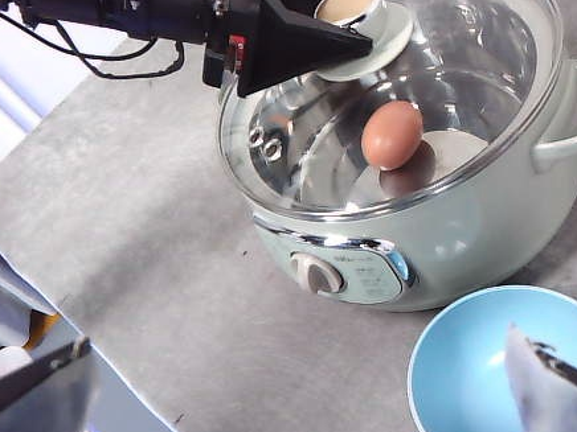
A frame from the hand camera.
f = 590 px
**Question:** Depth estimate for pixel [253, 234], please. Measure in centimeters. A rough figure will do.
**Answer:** Roughly 56 centimeters.

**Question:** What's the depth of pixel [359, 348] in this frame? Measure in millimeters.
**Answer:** Roughly 439 millimeters.

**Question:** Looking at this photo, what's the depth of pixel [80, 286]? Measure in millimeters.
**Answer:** Roughly 615 millimeters.

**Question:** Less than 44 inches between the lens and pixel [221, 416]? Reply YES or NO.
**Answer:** YES.

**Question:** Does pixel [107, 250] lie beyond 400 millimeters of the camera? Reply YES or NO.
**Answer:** YES.

